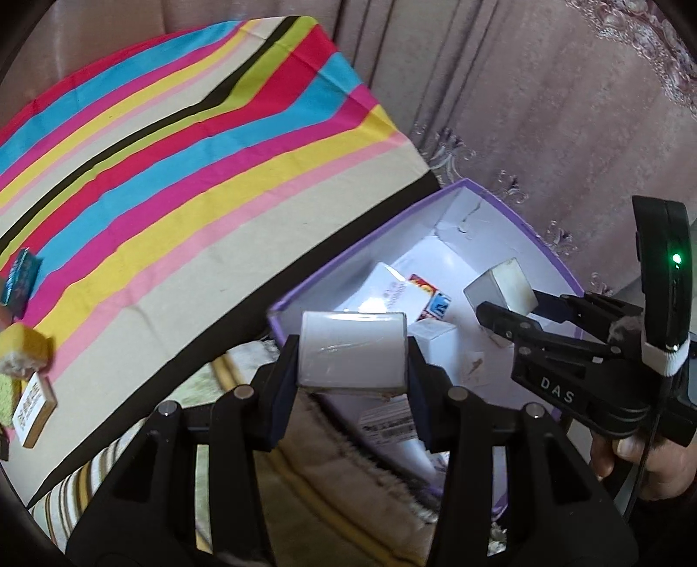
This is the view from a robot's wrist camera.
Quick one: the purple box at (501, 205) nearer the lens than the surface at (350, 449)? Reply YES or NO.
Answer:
NO.
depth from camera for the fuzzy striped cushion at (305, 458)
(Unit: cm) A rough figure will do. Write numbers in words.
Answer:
Eleven centimetres.
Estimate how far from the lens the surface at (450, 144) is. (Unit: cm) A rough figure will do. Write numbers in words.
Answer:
Eighty-four centimetres.
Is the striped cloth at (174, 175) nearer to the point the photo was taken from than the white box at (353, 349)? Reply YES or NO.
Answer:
NO.
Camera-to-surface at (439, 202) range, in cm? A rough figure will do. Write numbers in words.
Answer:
Thirty-one centimetres.
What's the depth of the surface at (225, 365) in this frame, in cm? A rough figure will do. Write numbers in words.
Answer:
Fifteen centimetres.
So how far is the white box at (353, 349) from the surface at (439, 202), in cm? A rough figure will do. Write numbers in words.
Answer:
Twenty-six centimetres.
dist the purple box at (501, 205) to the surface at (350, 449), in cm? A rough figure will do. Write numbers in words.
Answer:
Thirty-three centimetres.
